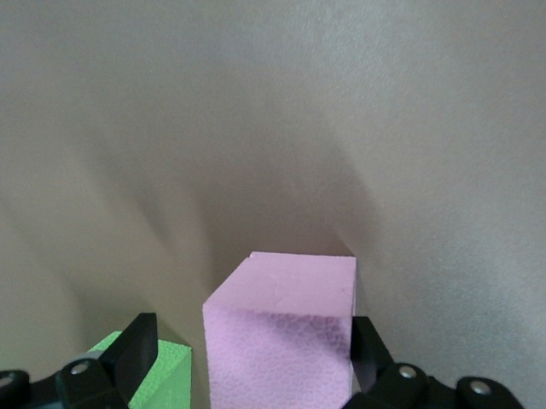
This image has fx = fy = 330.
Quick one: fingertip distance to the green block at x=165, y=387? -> The green block at x=165, y=387 is 7.8 centimetres away.
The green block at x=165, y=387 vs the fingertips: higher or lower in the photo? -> The green block at x=165, y=387 is lower in the photo.
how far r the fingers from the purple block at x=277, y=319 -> It's 4.1 centimetres.
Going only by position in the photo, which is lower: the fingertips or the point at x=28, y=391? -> In the photo, the point at x=28, y=391 appears lower than the fingertips.
